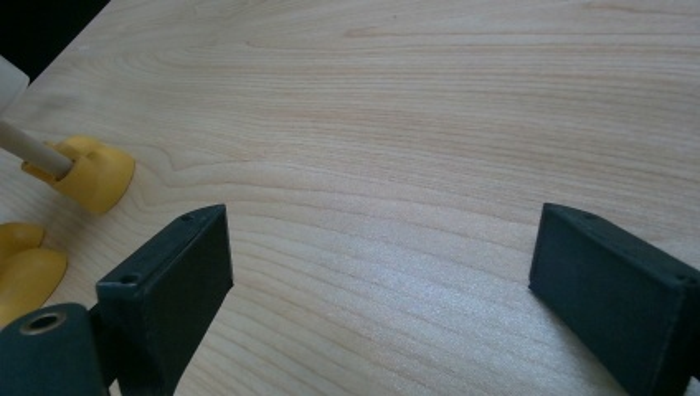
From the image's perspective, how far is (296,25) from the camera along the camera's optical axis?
0.236 meters

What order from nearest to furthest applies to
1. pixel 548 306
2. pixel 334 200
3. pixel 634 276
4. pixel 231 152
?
pixel 634 276 → pixel 548 306 → pixel 334 200 → pixel 231 152

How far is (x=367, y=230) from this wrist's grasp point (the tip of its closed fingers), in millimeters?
22

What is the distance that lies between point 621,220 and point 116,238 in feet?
0.757

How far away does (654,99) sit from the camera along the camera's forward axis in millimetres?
112

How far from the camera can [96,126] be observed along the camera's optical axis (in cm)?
30.2

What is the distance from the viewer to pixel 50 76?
46.3cm

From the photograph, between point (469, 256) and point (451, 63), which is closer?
point (469, 256)

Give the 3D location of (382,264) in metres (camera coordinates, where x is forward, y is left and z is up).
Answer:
(0.124, -0.011, -0.023)

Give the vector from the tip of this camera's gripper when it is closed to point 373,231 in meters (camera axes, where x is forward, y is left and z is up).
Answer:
(0.020, 0.000, -0.006)

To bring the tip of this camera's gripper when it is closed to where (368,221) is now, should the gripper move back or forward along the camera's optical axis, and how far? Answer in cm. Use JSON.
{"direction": "forward", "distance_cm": 2.3}

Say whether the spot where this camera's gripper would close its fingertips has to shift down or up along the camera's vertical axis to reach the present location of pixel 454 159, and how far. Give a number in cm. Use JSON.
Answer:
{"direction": "up", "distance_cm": 2.1}

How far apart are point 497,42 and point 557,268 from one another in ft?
0.362

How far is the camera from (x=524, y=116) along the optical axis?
0.129 meters

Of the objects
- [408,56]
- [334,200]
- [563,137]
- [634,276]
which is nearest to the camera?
[634,276]

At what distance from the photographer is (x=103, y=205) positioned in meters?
0.216

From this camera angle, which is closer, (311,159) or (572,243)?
(572,243)

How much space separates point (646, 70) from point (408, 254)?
9.9cm

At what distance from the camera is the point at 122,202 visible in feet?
0.713

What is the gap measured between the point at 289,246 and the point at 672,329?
11.6cm

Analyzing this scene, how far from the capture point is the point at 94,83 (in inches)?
14.41

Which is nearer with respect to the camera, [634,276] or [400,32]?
[634,276]

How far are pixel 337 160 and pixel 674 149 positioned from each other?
4.47 inches

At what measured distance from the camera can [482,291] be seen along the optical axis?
0.348 ft

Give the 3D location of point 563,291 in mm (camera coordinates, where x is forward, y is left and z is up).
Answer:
(79, -47, -21)

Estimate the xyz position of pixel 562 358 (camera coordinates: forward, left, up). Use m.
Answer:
(0.090, -0.054, -0.041)

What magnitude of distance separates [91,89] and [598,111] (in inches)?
16.78
